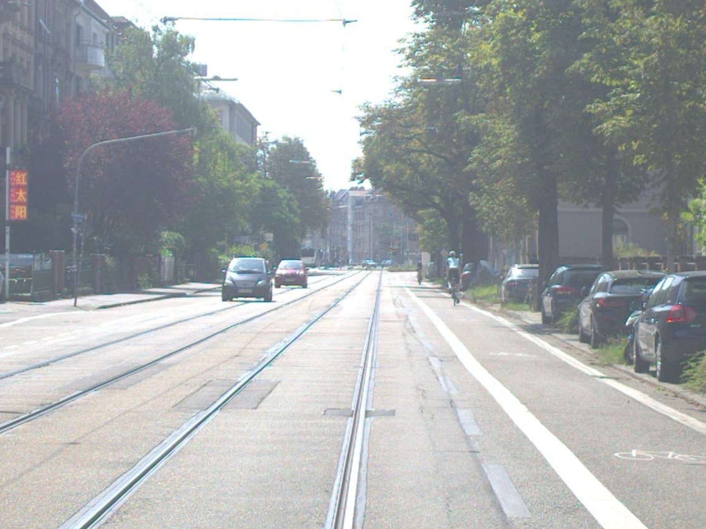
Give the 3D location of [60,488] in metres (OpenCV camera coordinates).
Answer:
(-1.89, 1.44, 13.86)

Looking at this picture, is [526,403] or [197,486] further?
[526,403]

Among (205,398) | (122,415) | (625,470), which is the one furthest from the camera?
(205,398)

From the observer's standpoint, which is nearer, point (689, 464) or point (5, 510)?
point (5, 510)

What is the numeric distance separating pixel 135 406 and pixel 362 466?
5.65 metres

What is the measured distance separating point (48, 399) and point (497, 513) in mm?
9872

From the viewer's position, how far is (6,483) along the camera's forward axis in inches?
560

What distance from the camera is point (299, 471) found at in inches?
605

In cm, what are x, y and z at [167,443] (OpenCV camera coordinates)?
(-151, 145, 1749)

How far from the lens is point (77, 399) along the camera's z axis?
22347mm

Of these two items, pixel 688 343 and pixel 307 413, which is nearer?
pixel 307 413

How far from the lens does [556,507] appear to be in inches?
522

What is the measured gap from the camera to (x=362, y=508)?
1361 centimetres

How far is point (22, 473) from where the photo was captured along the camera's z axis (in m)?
14.9

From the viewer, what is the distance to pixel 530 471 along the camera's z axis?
15.7m

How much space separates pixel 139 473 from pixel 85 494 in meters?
1.60

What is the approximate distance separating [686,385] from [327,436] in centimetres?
1107

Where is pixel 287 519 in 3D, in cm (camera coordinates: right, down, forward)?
(-38, 148, 1252)

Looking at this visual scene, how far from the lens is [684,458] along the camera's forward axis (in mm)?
17396

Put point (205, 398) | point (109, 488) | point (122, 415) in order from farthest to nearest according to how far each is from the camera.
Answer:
1. point (205, 398)
2. point (122, 415)
3. point (109, 488)

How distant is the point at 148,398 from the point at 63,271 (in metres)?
50.0

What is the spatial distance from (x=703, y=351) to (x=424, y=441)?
1141 cm

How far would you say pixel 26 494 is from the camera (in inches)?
536
